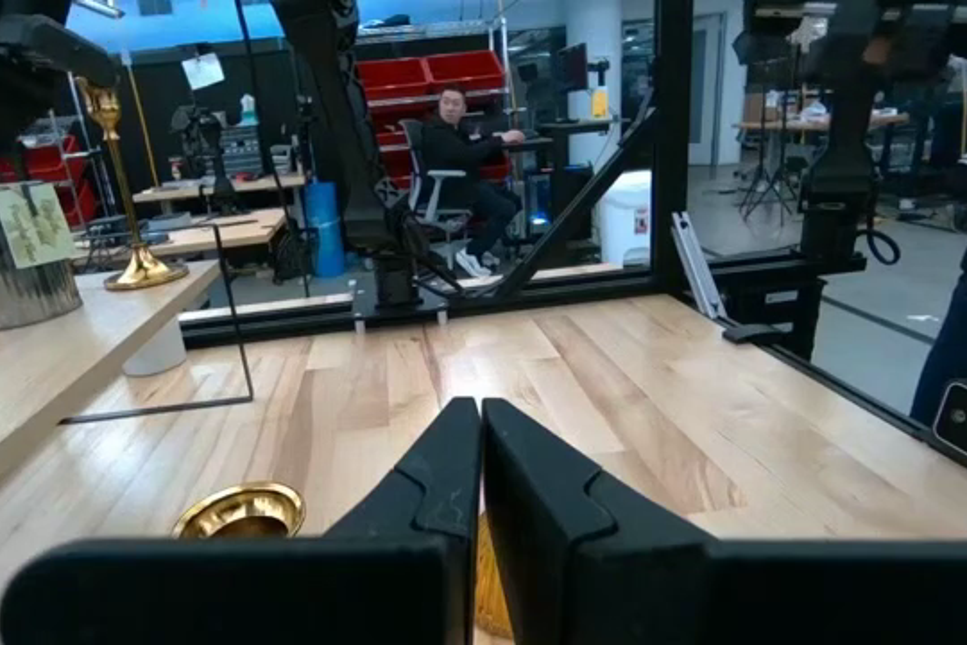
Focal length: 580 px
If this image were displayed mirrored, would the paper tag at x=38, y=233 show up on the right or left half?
right
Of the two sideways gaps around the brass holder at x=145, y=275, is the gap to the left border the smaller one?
yes
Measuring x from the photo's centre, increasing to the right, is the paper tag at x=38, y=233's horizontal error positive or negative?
negative
